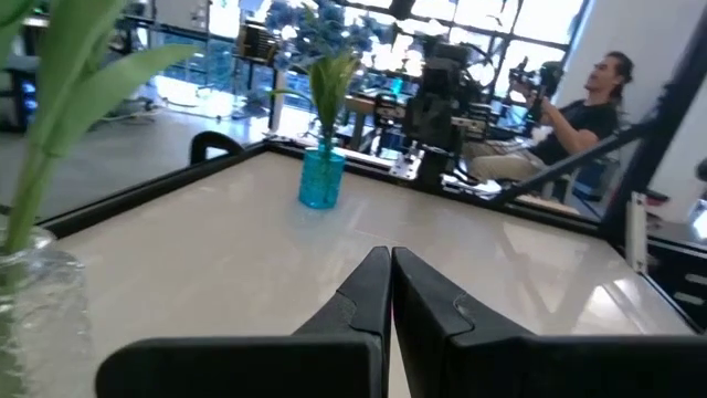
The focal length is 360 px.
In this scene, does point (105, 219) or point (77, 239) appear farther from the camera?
point (105, 219)

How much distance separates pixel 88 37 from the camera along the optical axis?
0.14 meters

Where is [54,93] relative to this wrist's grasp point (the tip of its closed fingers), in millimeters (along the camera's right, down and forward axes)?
(-134, -64, 36)

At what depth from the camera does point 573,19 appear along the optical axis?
11.150 feet

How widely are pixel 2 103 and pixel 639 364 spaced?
4.14 meters

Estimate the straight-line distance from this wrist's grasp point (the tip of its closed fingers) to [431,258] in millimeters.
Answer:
397

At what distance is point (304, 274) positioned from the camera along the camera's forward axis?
0.40 m

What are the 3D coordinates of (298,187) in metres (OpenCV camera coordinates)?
(-0.103, -0.026, 0.636)

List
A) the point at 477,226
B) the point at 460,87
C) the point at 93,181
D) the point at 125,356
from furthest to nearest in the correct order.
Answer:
the point at 93,181, the point at 477,226, the point at 460,87, the point at 125,356

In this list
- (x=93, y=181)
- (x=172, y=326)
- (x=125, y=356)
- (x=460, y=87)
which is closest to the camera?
(x=125, y=356)

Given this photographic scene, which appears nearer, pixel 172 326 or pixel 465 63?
pixel 172 326

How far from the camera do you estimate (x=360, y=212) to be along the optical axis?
0.58 meters

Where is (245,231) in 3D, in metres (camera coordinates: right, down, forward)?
(-0.144, 0.038, 0.464)

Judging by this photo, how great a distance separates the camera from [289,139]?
33.42 inches

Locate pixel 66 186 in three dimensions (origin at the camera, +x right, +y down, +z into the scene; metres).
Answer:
(-1.816, -0.100, 2.213)

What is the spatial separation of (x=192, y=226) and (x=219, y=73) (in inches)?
188.01

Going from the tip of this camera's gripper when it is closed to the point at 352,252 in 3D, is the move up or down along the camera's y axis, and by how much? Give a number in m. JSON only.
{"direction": "down", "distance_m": 0.046}

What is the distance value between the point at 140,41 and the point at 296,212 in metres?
4.71

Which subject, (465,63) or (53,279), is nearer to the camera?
(53,279)

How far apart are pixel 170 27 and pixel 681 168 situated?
6146 mm

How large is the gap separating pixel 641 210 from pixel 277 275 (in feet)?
2.12

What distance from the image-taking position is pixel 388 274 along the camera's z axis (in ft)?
0.28

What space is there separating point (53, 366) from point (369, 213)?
453mm

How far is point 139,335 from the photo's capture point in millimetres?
284

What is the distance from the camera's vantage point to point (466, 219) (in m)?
0.65

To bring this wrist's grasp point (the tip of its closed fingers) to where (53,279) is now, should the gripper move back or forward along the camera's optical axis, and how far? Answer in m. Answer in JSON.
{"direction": "forward", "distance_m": 0.050}

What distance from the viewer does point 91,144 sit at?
9.544 feet
